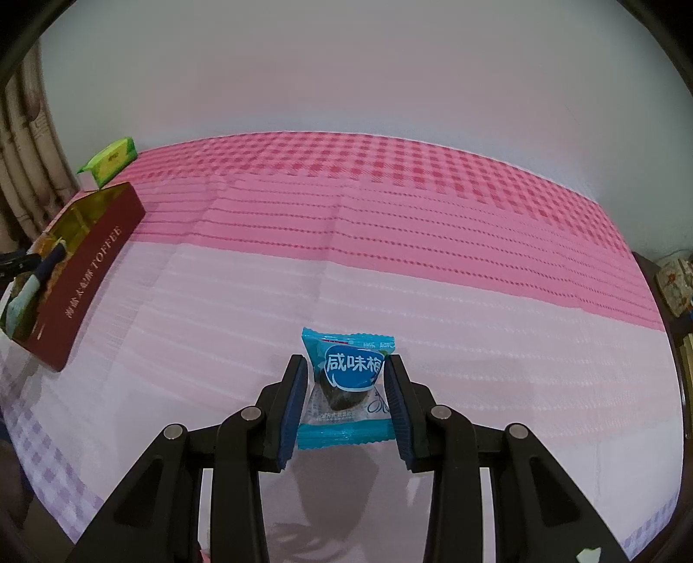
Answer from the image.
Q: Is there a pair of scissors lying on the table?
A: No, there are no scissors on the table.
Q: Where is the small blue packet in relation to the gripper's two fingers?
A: Between the two fingers
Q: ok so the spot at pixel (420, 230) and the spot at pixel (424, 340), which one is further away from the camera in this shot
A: The spot at pixel (420, 230)
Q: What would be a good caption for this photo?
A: A black gripper closes around a small wrapped snack on a pink and white table covering.
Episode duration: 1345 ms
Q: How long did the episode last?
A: The episode lasted 1345 ms.
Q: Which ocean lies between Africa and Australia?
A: The Indian Ocean lies between Africa and Australia.
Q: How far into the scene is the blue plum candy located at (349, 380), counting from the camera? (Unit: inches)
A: 3.9 in
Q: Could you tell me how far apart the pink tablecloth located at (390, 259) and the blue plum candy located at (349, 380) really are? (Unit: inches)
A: 5.3 in
